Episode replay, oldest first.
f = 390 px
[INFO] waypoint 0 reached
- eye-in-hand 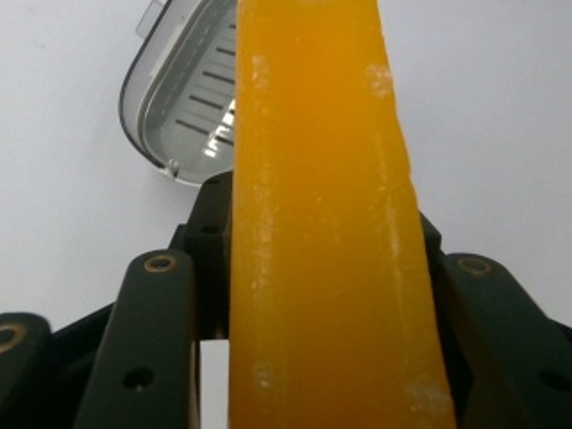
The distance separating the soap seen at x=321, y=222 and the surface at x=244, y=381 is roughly 3.1 centimetres.
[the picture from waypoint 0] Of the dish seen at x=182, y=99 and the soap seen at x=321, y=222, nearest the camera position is the soap.
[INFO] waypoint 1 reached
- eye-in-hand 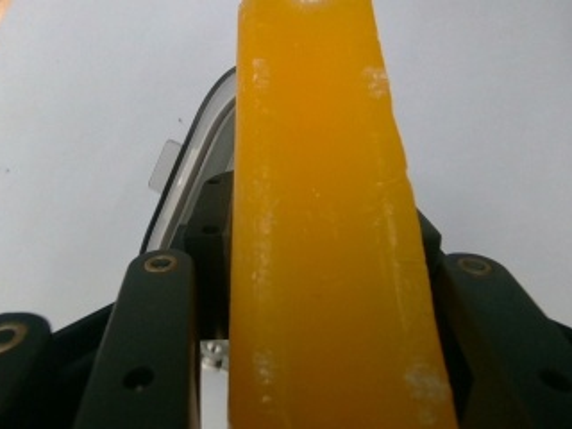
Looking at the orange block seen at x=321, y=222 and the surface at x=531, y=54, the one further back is the surface at x=531, y=54.
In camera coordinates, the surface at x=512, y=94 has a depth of 21.7 centimetres.
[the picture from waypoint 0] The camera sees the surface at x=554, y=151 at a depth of 23.5 centimetres.
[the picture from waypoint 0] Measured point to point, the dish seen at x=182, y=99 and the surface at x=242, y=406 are 19.5 centimetres apart.
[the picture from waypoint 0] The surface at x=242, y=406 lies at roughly 6.3 centimetres from the camera.
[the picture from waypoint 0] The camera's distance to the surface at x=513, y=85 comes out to 24.1 centimetres.
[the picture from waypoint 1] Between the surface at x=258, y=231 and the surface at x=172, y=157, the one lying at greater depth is the surface at x=172, y=157.
